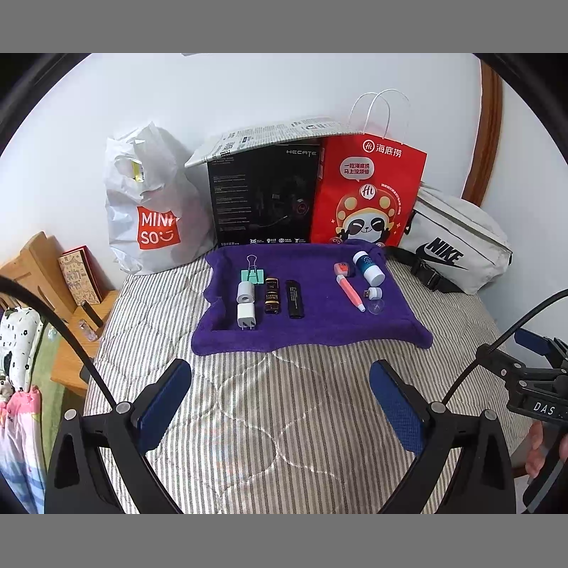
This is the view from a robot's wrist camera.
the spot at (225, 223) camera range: 42.9cm
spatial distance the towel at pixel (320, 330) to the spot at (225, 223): 29.3cm
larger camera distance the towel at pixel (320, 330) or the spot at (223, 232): the spot at (223, 232)
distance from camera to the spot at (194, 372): 29.1cm
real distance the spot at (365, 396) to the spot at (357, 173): 39.3cm
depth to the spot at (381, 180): 36.2cm
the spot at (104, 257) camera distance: 53.3cm
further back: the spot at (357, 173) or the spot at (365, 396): the spot at (357, 173)
